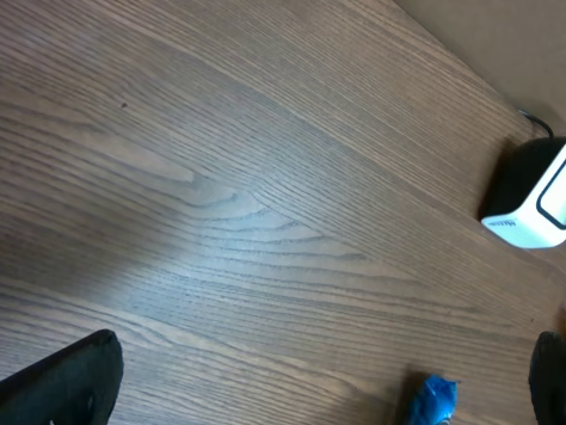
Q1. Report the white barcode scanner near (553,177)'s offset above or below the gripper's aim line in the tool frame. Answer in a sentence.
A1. Move the gripper 0.072m down.

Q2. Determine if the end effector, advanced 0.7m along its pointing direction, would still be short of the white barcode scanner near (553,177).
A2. no

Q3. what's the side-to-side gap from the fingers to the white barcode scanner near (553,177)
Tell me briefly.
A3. 0.249m right or so.

